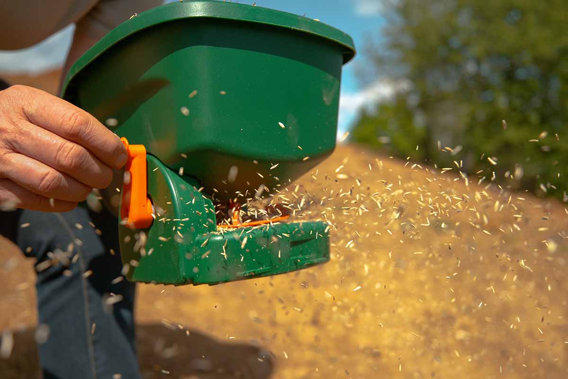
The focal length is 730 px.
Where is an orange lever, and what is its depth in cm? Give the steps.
Location: (135, 189)
Edge pixels: (134, 145), (137, 228)
Size in pixels = √((137 - 134)² + (228 - 145)²) = 83 px
True size ≈ 6.3 cm
Distance = focal length · true size / size in pixels = 730 · 6.3 / 83 = 55.4 cm
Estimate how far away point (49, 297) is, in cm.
69.7
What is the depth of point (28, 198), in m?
0.541
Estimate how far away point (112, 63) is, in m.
0.572
